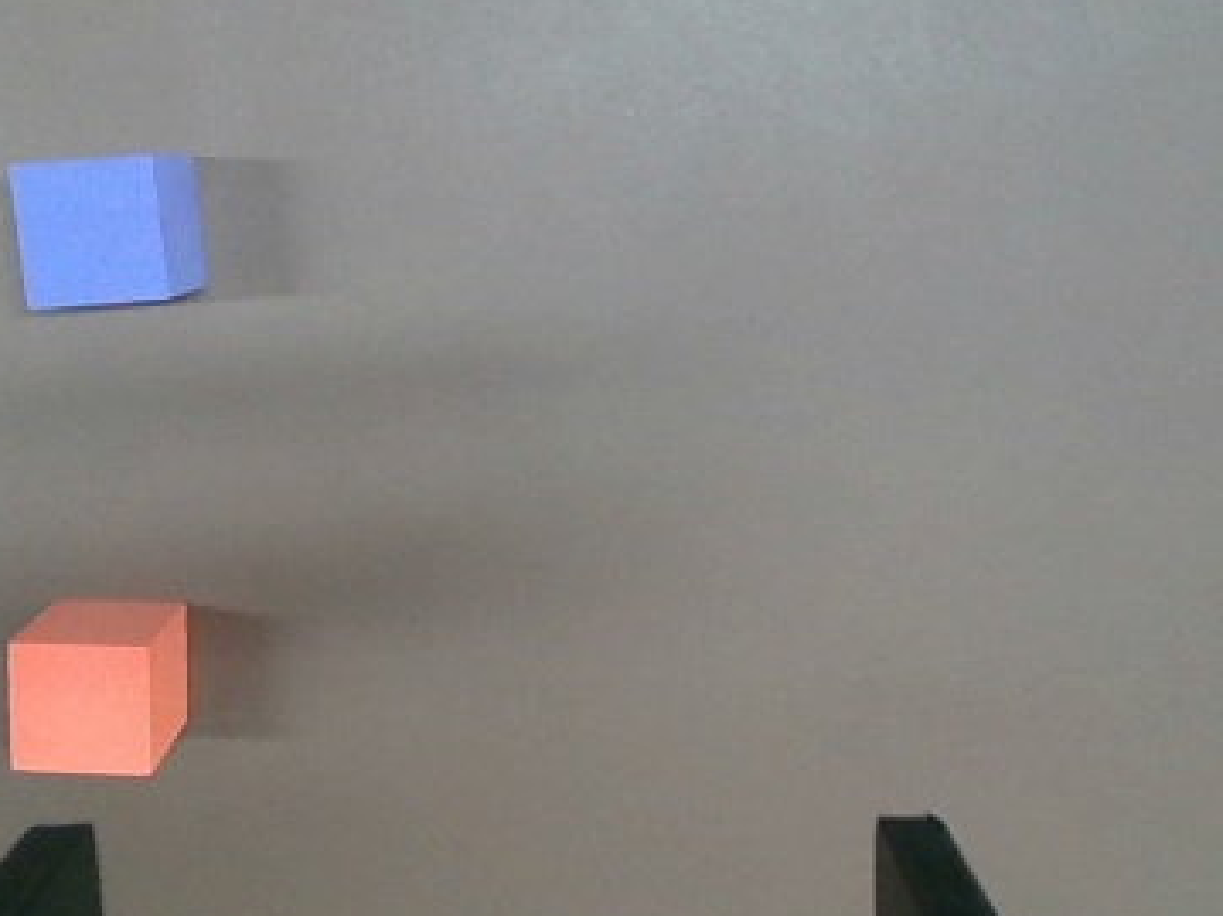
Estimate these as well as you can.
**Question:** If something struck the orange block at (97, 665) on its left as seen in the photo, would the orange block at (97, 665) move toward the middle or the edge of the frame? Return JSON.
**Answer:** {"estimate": "the middle"}

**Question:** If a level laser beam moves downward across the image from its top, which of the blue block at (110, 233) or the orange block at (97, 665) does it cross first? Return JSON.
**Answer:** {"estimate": "the blue block"}

